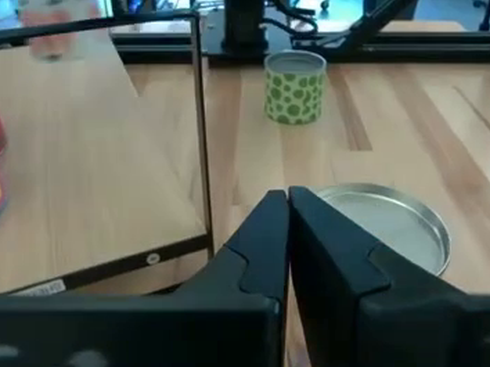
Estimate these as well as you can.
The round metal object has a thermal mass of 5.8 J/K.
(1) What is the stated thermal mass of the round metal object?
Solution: 5.8 J/K
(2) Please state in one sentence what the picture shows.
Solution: The picture shows a dark gripper above a wooden surface, with a green-patterned cylindrical container, a round metal plate or tray, and a dark-edged panel nearby.
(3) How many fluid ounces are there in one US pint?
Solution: 16 fluid ounces
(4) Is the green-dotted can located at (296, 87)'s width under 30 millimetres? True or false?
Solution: False
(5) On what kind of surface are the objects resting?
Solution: A light wooden tabletop
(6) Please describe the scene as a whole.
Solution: A dark gripper extends into view over a striped wooden surface, near a round, shallow metal object. A cylindrical container with a green pattern stands farther back, and a panel with dark edges occupies the left side. Dark equipment and cables are visible in the background.
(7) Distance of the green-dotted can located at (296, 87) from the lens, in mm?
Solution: 449
